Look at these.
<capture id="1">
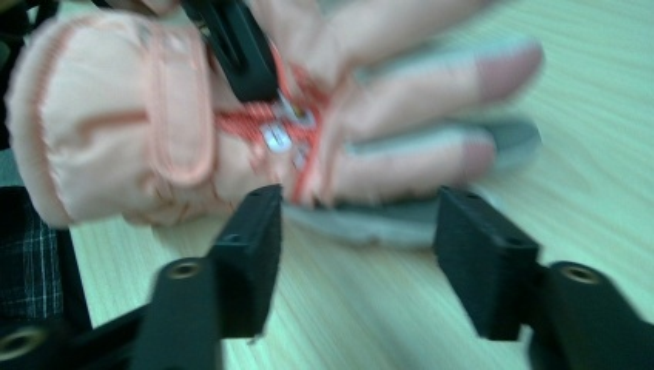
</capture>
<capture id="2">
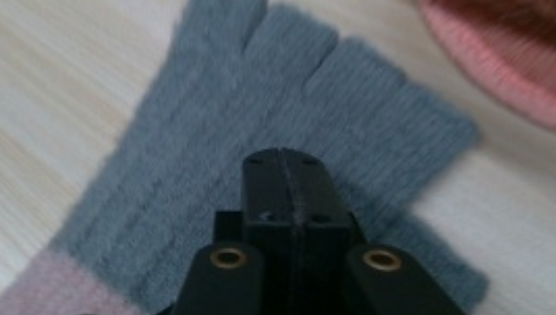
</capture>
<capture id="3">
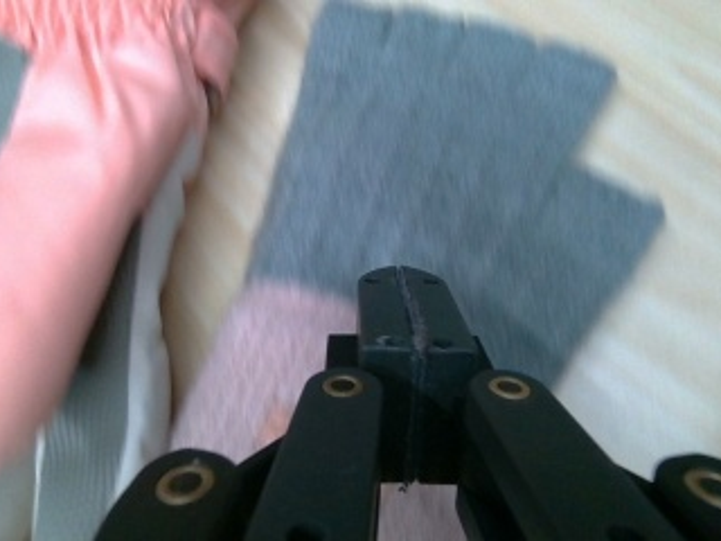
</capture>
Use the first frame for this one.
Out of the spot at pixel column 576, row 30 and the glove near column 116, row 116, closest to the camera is the glove near column 116, row 116.
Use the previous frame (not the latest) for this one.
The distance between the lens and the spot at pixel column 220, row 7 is 15.8 cm.
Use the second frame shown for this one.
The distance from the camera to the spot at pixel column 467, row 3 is 14.0 cm.
